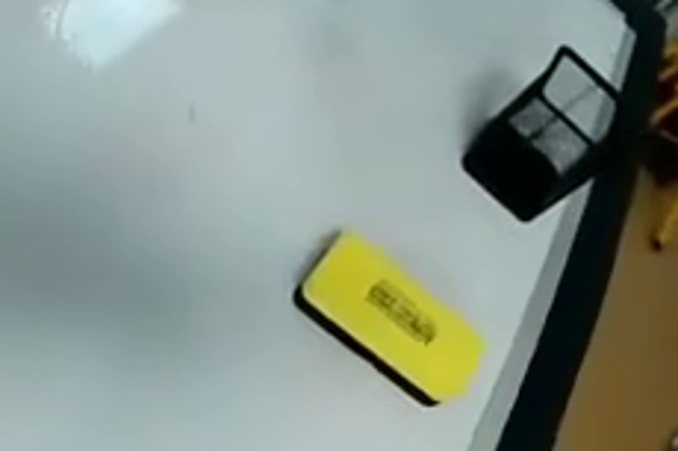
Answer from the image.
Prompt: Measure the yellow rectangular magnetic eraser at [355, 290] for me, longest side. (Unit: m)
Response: 0.110 meters

